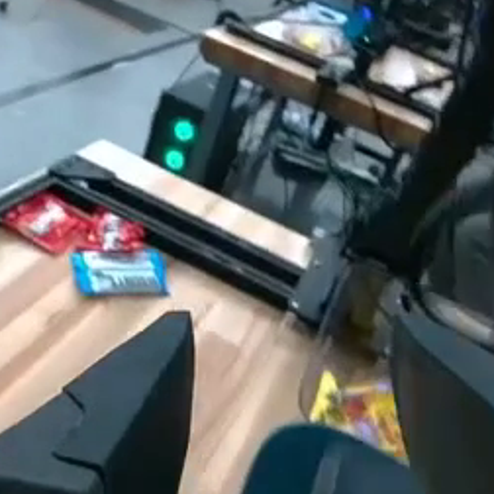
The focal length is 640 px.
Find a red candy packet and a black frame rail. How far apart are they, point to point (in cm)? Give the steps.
Red candy packet: pixel (112, 236), depth ≈ 69.3 cm
Black frame rail: pixel (183, 236), depth ≈ 74.3 cm
Difference across the image ≈ 7.2 cm
Depth difference = 74.3 - 69.3 = 5.0 cm
Straight-line distance = √(difference across the image² + depth difference²) = √(7.2² + 5.0²) = 8.8 cm
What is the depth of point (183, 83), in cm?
234.4
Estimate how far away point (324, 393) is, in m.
0.578
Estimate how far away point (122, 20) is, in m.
4.923
